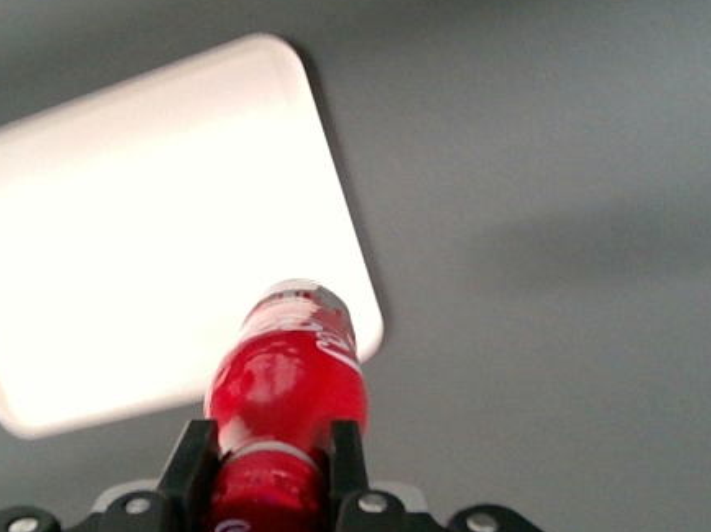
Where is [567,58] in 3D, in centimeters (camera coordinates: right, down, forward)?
(14.8, -14.7, 45.0)

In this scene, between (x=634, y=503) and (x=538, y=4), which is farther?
(x=634, y=503)

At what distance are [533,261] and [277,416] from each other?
0.36 metres

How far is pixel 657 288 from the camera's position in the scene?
0.48 m

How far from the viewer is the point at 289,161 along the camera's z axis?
48.3cm

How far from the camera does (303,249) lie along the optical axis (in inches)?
19.57

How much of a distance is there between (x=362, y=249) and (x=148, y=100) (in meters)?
0.21

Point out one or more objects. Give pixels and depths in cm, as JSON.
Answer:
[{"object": "cream-beige tray", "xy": [117, 221], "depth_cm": 50.8}, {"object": "bottle", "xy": [284, 385], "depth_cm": 16.5}]

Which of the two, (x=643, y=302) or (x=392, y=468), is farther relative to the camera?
(x=392, y=468)

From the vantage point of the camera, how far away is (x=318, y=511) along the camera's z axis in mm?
124

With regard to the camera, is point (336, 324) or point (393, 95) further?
point (393, 95)

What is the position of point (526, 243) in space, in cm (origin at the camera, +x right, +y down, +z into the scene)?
(12.6, -1.8, 48.2)

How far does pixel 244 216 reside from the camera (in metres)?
0.50

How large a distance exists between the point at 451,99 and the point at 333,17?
10.6 cm

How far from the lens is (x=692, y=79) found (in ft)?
1.46

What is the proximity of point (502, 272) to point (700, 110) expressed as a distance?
17.5 centimetres

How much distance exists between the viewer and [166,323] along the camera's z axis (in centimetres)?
52.3

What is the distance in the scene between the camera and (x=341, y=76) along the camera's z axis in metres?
0.47
